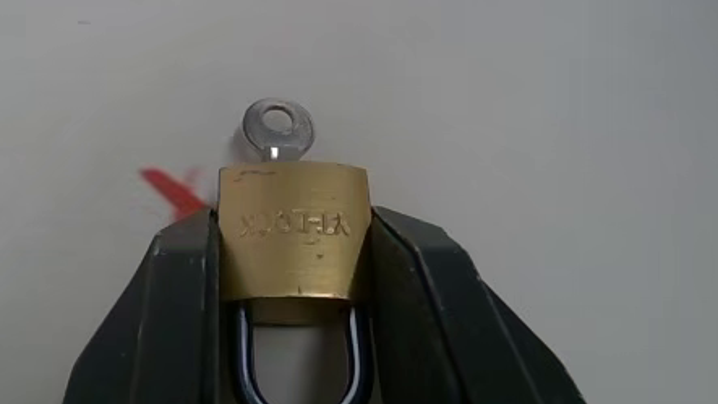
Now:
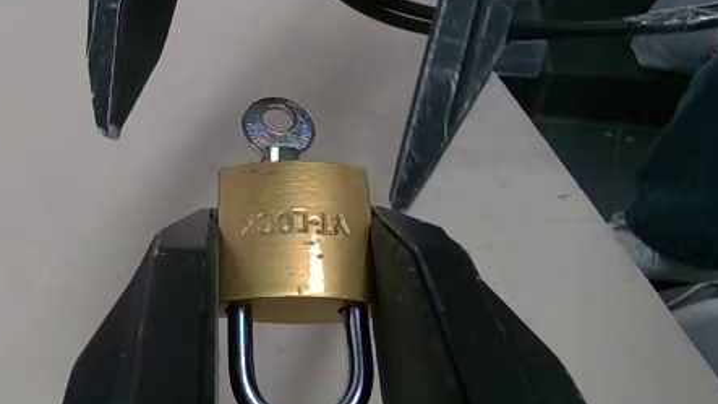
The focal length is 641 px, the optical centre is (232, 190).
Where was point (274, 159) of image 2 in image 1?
moved
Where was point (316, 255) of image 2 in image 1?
moved
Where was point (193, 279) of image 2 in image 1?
on the gripper
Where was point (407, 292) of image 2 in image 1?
on the gripper
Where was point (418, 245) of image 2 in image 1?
on the gripper
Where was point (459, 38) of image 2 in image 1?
moved
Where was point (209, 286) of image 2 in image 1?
on the gripper
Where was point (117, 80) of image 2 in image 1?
moved
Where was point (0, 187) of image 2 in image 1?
out of view
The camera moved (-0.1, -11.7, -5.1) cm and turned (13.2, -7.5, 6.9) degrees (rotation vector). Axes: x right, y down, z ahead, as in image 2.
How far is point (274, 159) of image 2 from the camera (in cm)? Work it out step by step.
Same point in image 1: it moved, so can't triangulate
Depth by eye ≈ 10.7 cm
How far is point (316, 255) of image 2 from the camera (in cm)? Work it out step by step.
Same point in image 1: it moved, so can't triangulate
Depth by eye ≈ 9.6 cm
